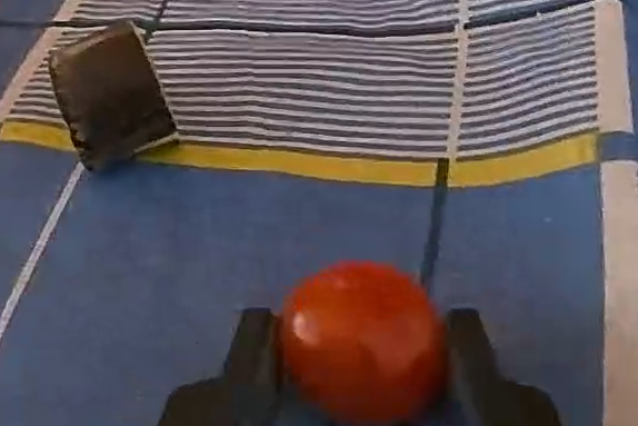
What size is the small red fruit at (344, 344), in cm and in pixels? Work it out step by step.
Actual span ≈ 2.7 cm
Opposite edges: (280, 344), (444, 344)
Apparent span = 444 − 280 = 164 px
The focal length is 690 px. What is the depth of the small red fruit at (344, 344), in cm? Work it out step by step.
Distance = focal length × actual span ÷ apparent span = 690 × 2.7 ÷ 164 = 11.4 cm
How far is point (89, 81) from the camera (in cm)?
15.0
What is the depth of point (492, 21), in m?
0.176
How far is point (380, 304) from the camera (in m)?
0.111
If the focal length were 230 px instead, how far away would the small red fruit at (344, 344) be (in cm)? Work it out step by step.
Distance = focal length × actual span ÷ apparent span = 230 × 2.7 ÷ 164 = 3.8 cm
